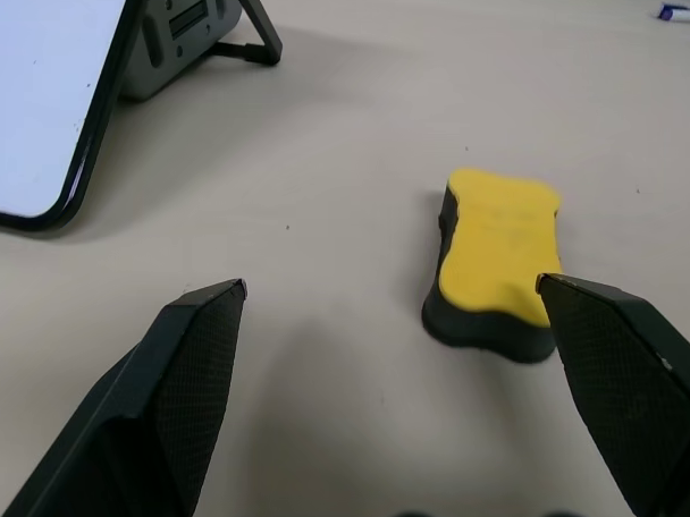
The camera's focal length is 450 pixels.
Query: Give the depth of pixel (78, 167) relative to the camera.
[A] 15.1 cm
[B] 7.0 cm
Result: A
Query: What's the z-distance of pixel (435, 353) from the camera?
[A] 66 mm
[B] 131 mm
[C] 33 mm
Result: B
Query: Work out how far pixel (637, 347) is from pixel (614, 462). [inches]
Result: 0.8 in.
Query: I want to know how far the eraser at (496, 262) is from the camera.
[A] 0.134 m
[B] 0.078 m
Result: A
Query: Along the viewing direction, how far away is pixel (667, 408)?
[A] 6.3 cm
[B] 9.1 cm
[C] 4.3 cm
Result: A
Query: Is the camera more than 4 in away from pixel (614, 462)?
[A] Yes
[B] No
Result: B
